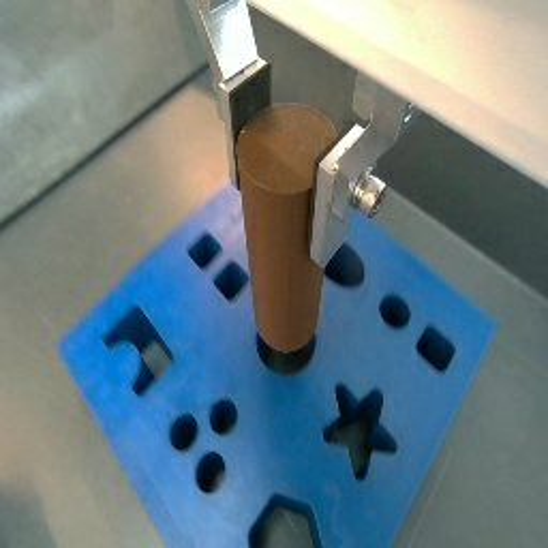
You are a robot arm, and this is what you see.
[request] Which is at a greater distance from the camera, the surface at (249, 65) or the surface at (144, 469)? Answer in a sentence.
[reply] In this photo, of the surface at (249, 65) and the surface at (144, 469), the more distant one is the surface at (144, 469).
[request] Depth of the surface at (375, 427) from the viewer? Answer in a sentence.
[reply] The z-distance from the camera to the surface at (375, 427) is 224 mm.
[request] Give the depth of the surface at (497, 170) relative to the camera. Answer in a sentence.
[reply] The surface at (497, 170) appears at a camera distance of 294 mm.
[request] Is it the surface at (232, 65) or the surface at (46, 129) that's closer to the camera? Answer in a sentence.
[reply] Comparing the surface at (232, 65) and the surface at (46, 129), the smaller distance from the camera belongs to the surface at (232, 65).
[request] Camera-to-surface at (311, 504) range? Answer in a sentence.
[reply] In this image, the depth of the surface at (311, 504) is roughly 197 mm.
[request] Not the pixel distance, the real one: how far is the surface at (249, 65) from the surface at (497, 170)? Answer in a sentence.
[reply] As the crow flies, the surface at (249, 65) to the surface at (497, 170) is 268 mm.
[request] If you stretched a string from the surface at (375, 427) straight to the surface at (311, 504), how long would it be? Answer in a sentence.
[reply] The estimated distance from the surface at (311, 504) to the surface at (375, 427) is 60 mm.
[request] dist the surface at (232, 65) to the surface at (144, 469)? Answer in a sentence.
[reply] The real-world distance between the surface at (232, 65) and the surface at (144, 469) is approximately 183 mm.
